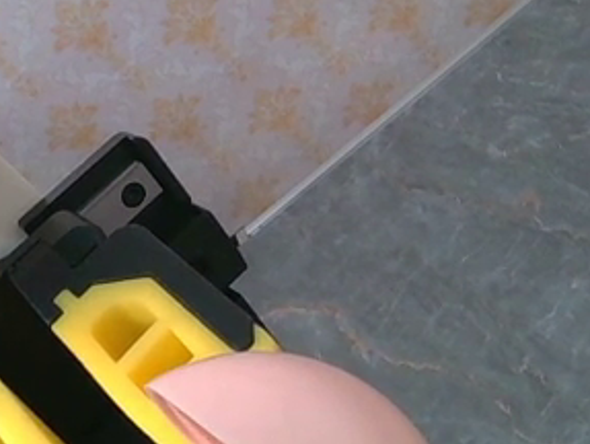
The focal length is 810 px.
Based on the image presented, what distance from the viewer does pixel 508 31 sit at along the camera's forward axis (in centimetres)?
68.6

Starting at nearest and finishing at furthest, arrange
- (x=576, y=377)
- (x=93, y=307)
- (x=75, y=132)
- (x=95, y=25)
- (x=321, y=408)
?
(x=321, y=408)
(x=93, y=307)
(x=576, y=377)
(x=95, y=25)
(x=75, y=132)

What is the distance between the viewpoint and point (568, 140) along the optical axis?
57.7 centimetres

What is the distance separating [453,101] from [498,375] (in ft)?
0.844

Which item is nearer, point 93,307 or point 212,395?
point 212,395

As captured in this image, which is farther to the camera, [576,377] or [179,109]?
[179,109]

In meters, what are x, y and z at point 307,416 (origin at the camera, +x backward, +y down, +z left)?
(-0.092, 0.022, -0.001)

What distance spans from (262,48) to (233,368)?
25.80 inches

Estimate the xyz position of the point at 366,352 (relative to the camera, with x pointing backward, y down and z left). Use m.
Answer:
(-0.566, 0.090, -0.048)

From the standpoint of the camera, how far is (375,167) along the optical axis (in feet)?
2.239

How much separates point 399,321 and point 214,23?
311mm

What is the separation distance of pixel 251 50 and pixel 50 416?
0.598 meters

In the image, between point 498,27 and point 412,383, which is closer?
point 412,383

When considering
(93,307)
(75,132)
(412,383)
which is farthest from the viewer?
(75,132)

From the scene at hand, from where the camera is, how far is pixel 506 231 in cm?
56.0

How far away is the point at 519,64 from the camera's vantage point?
2.141 ft

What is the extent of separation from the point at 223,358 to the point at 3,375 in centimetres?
7.6

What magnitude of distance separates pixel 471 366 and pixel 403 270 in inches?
4.04

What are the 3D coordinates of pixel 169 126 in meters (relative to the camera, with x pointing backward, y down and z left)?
(-0.739, -0.089, 0.117)

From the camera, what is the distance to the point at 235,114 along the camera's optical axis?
755mm

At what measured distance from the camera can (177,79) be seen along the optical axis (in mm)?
718

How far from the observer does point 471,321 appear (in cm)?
53.0

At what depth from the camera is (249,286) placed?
2.245 ft
